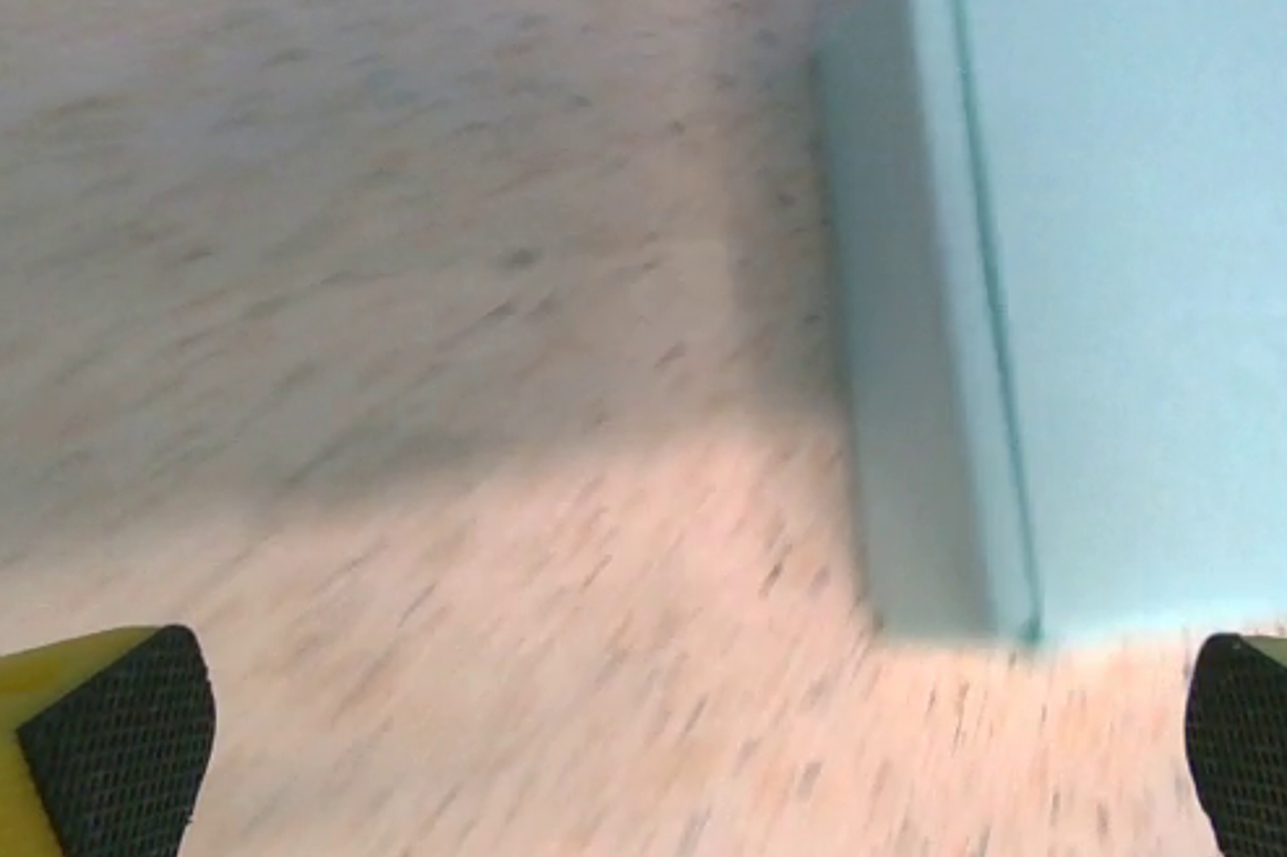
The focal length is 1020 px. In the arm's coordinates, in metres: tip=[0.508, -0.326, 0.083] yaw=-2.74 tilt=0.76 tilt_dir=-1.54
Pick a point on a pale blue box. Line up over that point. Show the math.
Pale blue box: pixel (1181, 225)
Where the gripper would land: (556, 629)
Gap right in the picture ≈ 0.084 m
Gap up in the picture ≈ 0.061 m
Picture right, in the arm's axes = (cos(yaw), sin(yaw)) = (cos(-2.74), sin(-2.74)) = (-0.920, -0.391)
Picture up, in the arm's axes = (-sin(yaw), cos(yaw)) = (0.391, -0.920)
Move = gap right × picture right + gap up × picture up = 0.084 × (-0.920, -0.391) + 0.061 × (0.391, -0.920) = (-0.053, -0.089) m
Goal = tip + move = (0.508, -0.326) + (-0.053, -0.089) = (0.455, -0.415) m
Distance to move = √((-0.053)² + (-0.089)²) = 0.104 m
Lined up already (within 0.02 m)? 0.104 ≥ 0.02, so no
